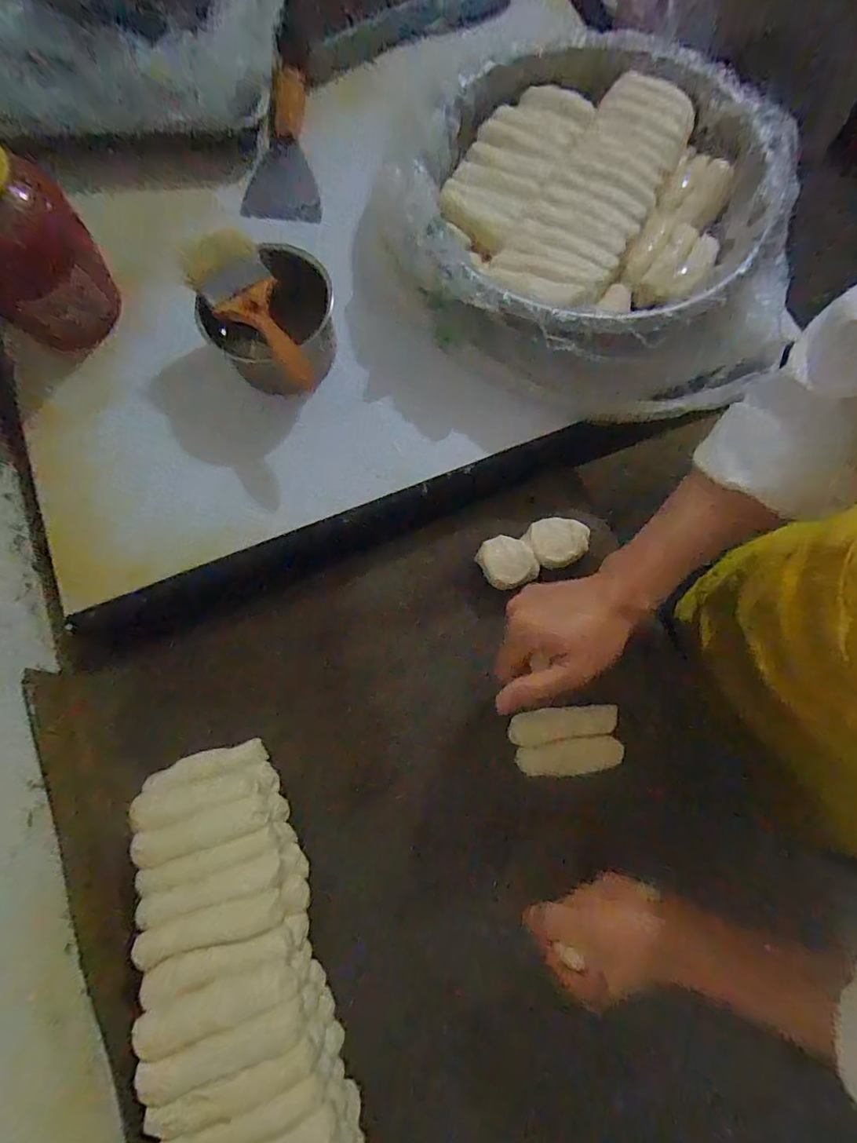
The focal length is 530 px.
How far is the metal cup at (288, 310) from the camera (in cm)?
54.1
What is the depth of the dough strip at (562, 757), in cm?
51.1
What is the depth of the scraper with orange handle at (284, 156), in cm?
62.4
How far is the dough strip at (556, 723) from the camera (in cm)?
52.6
